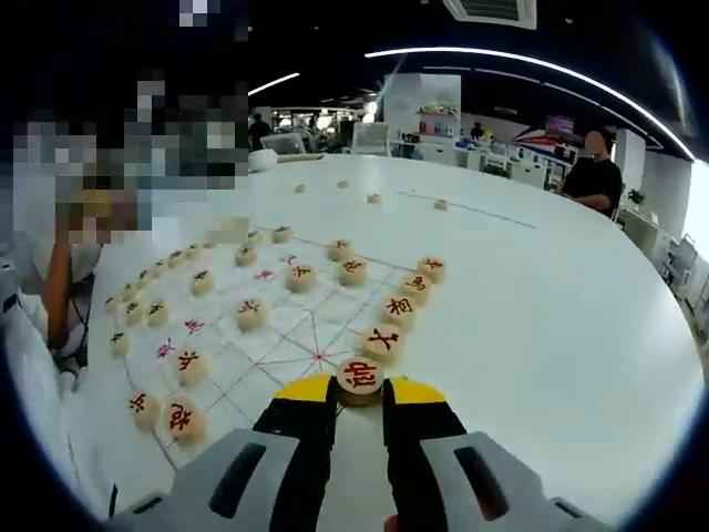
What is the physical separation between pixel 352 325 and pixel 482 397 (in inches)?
4.10

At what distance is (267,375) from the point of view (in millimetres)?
130

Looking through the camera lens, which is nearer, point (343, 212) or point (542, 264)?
point (542, 264)

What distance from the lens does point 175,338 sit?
0.146m

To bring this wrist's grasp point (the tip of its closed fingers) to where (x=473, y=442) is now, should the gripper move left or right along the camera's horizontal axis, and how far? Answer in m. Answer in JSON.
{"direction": "right", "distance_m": 0.023}

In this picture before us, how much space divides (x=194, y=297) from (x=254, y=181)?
59.2cm

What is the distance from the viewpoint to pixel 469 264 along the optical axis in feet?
0.771

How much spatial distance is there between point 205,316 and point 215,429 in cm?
10.7

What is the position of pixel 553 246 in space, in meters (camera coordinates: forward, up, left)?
(0.274, 0.035, -0.308)

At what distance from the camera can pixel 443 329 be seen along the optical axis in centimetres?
16.2

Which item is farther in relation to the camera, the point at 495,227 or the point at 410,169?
the point at 410,169

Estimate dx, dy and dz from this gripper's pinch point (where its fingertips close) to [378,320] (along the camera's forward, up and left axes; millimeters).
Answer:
(44, 16, -4)

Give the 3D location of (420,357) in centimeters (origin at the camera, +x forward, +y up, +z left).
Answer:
(14.2, -5.8, -4.1)

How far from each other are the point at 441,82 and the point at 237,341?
448.3cm

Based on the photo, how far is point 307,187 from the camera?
52.0cm

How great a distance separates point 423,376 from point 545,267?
229 millimetres

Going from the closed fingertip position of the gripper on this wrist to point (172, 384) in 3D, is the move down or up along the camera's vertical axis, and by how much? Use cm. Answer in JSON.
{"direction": "down", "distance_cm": 2.7}

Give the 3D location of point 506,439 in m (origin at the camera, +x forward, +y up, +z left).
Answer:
(0.085, -0.096, -0.084)

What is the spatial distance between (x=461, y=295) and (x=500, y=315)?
40 mm

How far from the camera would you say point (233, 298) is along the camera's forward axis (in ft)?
0.632

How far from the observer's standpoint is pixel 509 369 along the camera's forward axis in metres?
0.125

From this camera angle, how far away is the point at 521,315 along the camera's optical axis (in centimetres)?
16.6

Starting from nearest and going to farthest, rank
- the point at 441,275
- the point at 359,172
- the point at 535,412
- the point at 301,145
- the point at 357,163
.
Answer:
1. the point at 535,412
2. the point at 441,275
3. the point at 359,172
4. the point at 357,163
5. the point at 301,145

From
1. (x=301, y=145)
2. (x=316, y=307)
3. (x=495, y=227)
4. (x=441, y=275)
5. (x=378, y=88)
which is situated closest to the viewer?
(x=316, y=307)

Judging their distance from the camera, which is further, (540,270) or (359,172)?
(359,172)

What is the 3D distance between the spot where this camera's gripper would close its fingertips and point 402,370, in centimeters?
2.0

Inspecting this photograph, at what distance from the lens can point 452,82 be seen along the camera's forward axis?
276.9 cm
